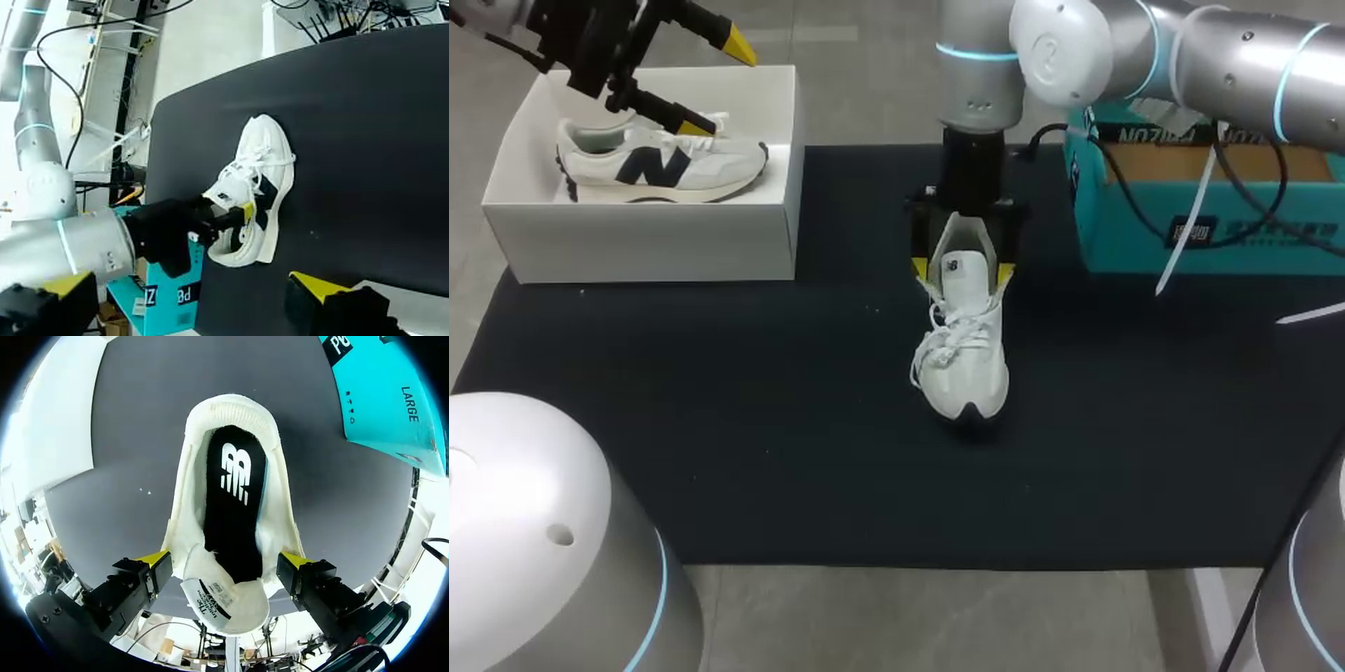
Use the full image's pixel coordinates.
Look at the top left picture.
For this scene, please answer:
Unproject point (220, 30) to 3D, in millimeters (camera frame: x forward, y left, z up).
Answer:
(1971, 3, 1149)

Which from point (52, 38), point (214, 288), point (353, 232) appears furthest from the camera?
point (52, 38)

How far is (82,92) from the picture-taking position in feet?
8.16

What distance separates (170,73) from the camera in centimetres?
253.1

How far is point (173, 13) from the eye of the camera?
2.66 meters

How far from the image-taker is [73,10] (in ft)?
8.08

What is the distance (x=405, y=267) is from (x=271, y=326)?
0.29 meters

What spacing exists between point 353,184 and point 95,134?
326.2cm

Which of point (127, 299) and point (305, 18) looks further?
point (305, 18)

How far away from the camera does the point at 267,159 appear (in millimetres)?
462

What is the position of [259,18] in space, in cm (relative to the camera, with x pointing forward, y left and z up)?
(164.2, -28.4, 107.0)

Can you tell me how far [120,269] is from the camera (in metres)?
0.28

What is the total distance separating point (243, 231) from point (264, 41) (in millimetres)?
1436

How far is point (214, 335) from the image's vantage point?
0.57 m

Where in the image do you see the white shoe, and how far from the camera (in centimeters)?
(257, 186), 45.1 centimeters

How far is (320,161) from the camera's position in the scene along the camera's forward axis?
432 mm

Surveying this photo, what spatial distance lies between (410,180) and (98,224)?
0.42 m

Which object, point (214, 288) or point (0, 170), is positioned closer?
point (214, 288)
